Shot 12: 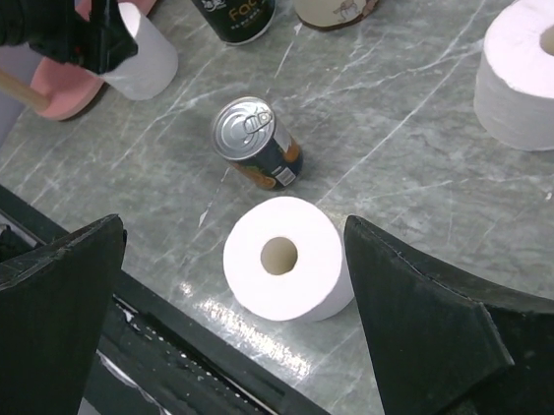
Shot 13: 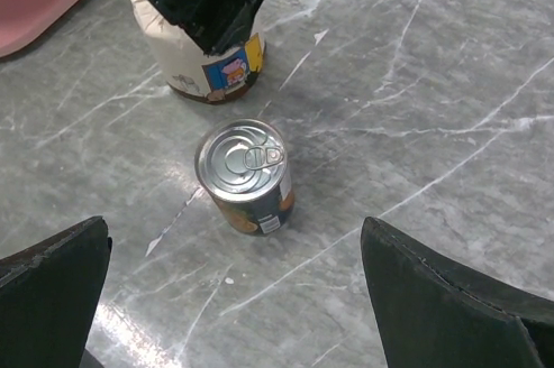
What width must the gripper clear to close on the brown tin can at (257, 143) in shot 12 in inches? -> It measures about 2.6 inches.
